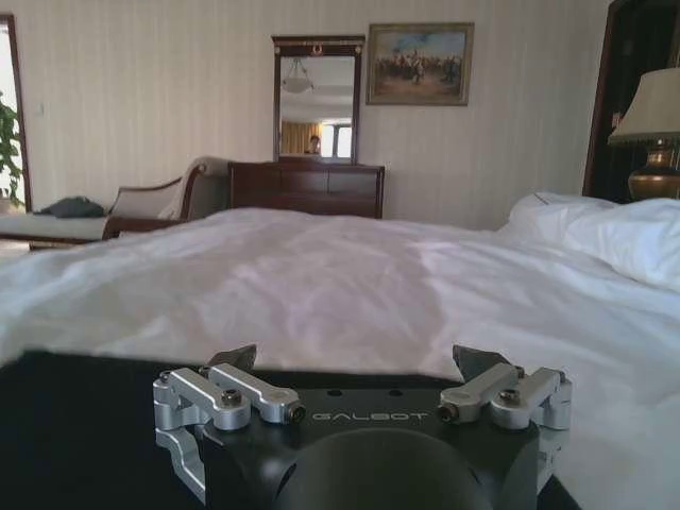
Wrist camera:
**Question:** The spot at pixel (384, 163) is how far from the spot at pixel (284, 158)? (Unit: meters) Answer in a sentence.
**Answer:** The spot at pixel (384, 163) lies at a distance from the spot at pixel (284, 158) of about 0.83 m.

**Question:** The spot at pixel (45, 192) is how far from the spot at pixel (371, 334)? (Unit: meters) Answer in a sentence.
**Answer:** The spot at pixel (45, 192) lies at a distance from the spot at pixel (371, 334) of about 4.41 m.

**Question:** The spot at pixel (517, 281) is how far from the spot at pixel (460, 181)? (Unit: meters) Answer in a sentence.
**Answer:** The spot at pixel (517, 281) lies at a distance from the spot at pixel (460, 181) of about 3.00 m.

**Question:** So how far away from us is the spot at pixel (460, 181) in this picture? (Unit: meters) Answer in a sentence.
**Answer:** The distance from the camera to the spot at pixel (460, 181) is 3.38 m.

